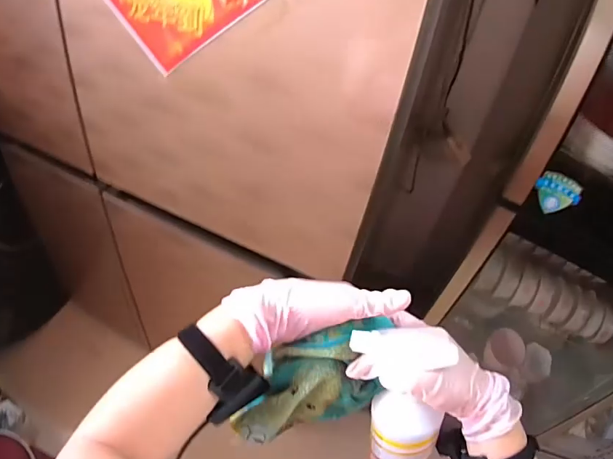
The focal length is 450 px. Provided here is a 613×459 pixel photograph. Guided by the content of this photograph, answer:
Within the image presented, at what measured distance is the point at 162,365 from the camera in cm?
34.7

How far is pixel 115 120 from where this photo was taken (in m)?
0.651

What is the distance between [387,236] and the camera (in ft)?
4.783

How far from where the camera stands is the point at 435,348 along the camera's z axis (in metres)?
0.371

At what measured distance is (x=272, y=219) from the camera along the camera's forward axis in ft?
2.187

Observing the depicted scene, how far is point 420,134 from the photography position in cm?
112.4

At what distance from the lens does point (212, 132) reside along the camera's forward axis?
0.589 m

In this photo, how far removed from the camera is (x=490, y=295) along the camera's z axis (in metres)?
0.950

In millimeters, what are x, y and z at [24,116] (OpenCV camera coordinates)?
(-576, -242, 772)

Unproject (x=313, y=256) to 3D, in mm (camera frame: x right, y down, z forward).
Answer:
(11, 40, 680)

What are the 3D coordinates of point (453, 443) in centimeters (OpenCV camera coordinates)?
(16.0, 22.5, 42.1)

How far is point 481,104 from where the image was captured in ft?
3.293

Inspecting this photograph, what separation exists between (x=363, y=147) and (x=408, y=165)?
2.229 feet
